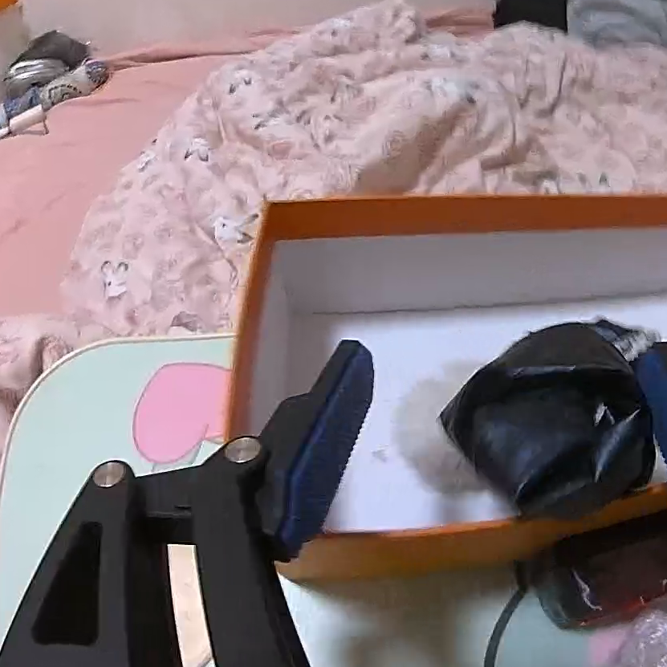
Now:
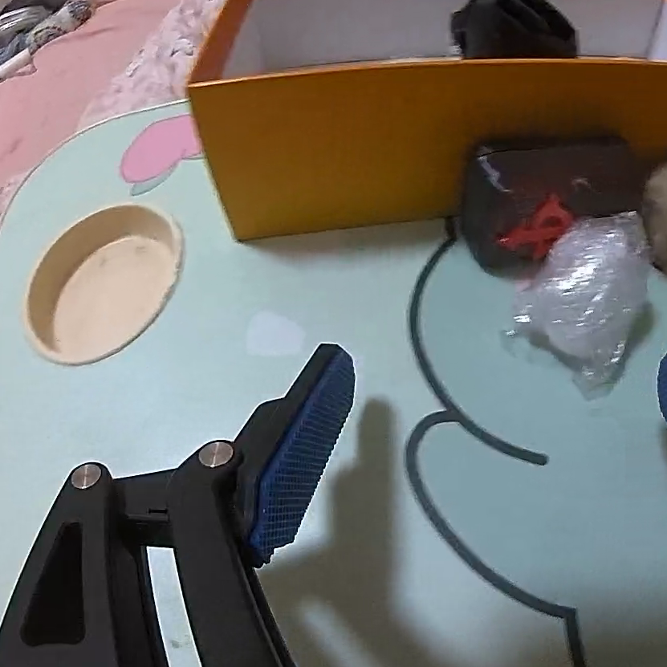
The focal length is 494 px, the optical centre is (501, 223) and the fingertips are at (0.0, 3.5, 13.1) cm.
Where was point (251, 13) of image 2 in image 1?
[279, 265]
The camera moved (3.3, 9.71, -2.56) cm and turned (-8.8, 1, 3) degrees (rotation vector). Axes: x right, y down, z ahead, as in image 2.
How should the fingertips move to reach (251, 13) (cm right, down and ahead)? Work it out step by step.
Same point in image 1: (279, 265)
Lens distortion: too large to triangulate
Depth by eye ≈ 20.5 cm
Right of the camera ≈ -12.4 cm
Down from the camera ≈ -10.4 cm
Offset = (right, down, depth) − fingertips = (-12.4, -10.4, 20.5) − (0.0, 3.5, 13.1) = (-12.4, -13.9, 7.4) cm
Is that point where the fingertips would close? no
